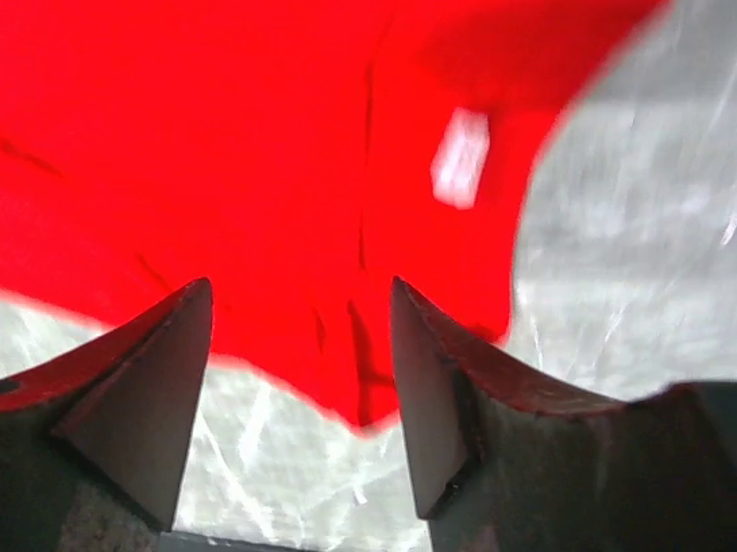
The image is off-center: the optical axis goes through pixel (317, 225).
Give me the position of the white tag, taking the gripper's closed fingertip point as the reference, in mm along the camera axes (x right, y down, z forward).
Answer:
(59, -44, 48)
